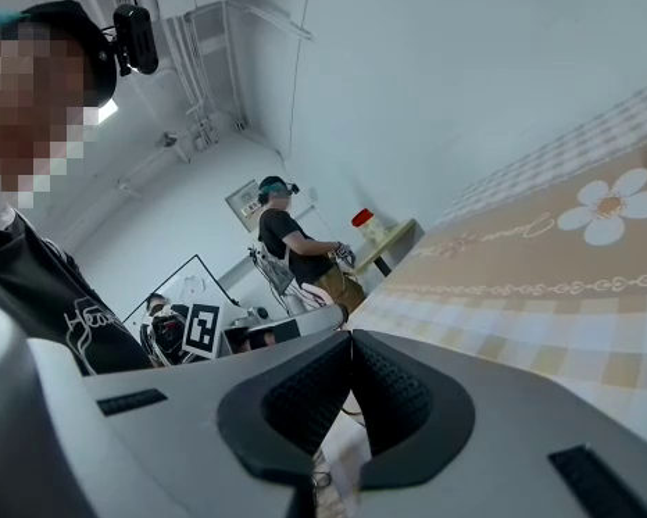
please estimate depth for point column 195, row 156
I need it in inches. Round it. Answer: 96 inches
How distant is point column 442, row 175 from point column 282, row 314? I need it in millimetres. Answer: 2270 millimetres
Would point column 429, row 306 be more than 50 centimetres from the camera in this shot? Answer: no
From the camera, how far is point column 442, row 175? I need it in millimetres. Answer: 953 millimetres
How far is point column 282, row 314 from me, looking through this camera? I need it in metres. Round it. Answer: 2.57 metres
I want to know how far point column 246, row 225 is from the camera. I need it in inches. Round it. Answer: 100 inches
